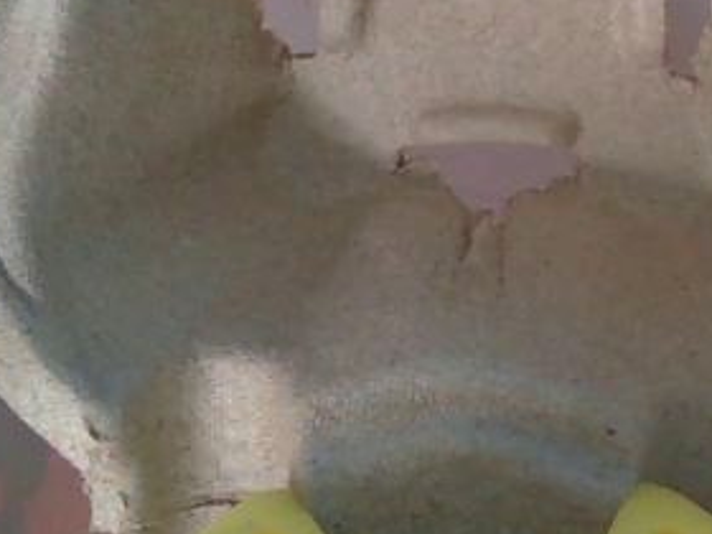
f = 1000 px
The camera is separated from the carrier at x=504, y=24 by 11.5 cm.
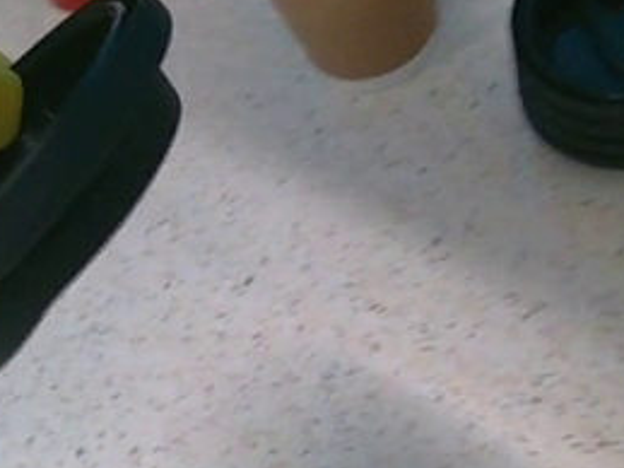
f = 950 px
The camera is separated from the lid at x=15, y=199 by 14.1 cm.
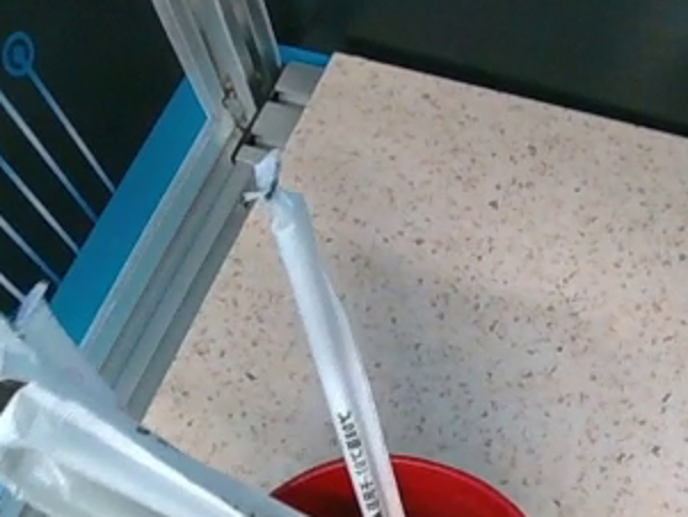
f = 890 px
The camera is separated from the spot at pixel x=264, y=149 by 47.9 cm.
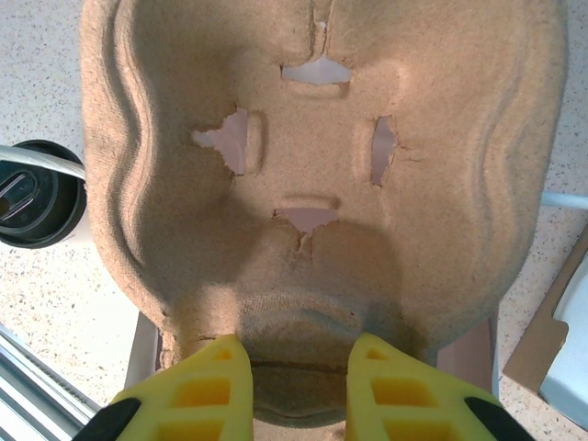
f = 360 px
The camera is separated from the spot at pixel x=547, y=39 by 7.4 cm.
